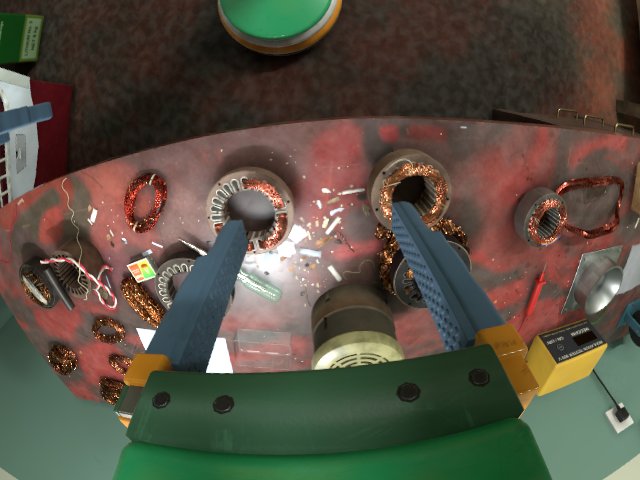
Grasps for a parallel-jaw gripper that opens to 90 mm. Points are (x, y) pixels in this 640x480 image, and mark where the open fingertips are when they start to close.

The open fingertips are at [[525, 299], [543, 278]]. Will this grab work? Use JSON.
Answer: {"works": false, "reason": "slips"}

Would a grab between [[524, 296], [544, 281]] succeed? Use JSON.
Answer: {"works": true}

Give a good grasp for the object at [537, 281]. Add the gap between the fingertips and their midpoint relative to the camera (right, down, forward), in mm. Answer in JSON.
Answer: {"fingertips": [[524, 292], [544, 286]], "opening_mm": 57, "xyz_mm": [453, 104, 537]}

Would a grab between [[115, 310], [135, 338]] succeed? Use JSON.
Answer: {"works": false, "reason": "misses"}

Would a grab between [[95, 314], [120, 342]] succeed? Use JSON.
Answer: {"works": true}

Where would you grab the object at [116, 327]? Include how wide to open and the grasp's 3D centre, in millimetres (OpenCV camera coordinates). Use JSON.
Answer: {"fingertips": [[92, 316], [117, 343]], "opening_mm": 90, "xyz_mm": [-498, 209, 574]}

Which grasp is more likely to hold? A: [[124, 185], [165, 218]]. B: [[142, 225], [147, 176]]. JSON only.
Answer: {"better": "A", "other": "too_narrow"}

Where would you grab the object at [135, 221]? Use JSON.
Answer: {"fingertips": [[124, 185], [165, 219]]}

